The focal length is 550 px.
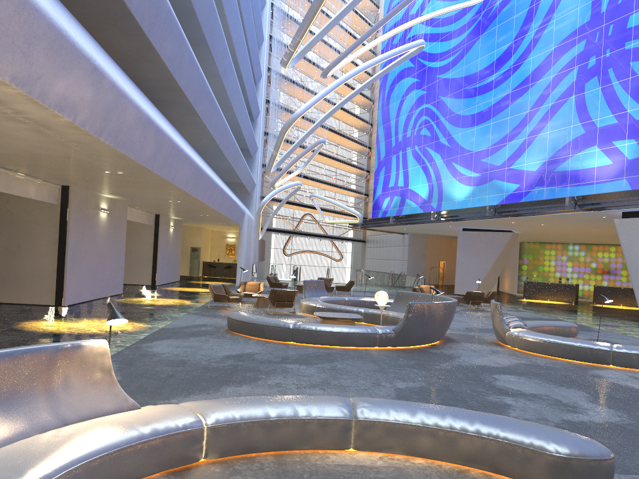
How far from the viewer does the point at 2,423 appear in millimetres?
3853

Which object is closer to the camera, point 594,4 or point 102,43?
point 102,43

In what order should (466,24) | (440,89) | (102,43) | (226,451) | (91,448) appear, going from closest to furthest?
(91,448)
(226,451)
(102,43)
(466,24)
(440,89)

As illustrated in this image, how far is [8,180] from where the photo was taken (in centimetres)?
1290

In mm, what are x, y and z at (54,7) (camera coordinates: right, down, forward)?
(-3125, -2958, 6525)

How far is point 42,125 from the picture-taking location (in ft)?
25.9

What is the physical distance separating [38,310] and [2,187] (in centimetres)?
354

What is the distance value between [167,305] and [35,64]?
1229 cm

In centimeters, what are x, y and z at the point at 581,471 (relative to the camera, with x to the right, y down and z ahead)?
(205, 166, 431)

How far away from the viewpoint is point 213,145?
25.8 metres

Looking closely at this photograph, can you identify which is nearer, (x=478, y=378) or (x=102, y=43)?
(x=478, y=378)

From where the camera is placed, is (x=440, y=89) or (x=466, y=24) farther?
(x=440, y=89)

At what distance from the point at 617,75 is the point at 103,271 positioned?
20733 millimetres

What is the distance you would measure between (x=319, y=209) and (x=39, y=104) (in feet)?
112

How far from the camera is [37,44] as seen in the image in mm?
5989

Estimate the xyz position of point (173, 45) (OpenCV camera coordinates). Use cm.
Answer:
(-328, -480, 1245)

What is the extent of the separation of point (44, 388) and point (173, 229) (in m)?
25.9

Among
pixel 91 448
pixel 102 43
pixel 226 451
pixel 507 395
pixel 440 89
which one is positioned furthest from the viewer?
pixel 440 89

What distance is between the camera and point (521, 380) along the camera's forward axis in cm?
887

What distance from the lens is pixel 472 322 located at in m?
17.8

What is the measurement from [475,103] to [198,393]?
90.4 feet

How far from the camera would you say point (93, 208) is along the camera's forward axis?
17531 millimetres

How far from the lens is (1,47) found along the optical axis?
547 centimetres
